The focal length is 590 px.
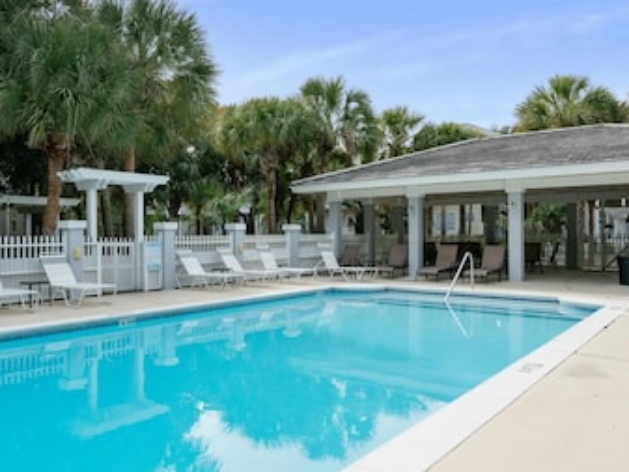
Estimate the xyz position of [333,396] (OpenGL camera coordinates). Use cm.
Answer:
(19, -179, -669)

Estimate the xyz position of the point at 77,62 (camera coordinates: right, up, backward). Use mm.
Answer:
(-5169, 3778, -12479)

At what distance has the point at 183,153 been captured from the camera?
25.3 metres

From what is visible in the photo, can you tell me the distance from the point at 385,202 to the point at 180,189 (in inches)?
355

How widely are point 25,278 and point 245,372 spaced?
6.79 meters

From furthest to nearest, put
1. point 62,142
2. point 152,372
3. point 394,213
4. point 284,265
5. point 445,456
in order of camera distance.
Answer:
point 394,213
point 284,265
point 62,142
point 152,372
point 445,456

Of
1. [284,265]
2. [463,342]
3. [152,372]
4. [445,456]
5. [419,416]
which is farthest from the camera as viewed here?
[284,265]

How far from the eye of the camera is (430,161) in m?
19.4

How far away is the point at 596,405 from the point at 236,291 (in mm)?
10157

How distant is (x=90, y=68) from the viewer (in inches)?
497

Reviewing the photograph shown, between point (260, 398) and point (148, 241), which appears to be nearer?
point (260, 398)

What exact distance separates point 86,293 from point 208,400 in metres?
7.95

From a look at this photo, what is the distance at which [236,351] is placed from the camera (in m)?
8.96

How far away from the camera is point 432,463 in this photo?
12.7ft

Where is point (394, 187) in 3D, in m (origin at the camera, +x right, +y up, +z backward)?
(2.41, 1.50, -18.57)

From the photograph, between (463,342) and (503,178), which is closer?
(463,342)

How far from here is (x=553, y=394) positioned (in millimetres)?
5527

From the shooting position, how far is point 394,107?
83.4 ft

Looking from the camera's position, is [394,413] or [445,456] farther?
[394,413]

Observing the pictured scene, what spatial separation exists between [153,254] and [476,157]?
10047 mm

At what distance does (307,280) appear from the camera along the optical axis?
17547mm

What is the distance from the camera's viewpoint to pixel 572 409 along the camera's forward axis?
507 cm

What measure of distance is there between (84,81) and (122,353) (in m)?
6.67
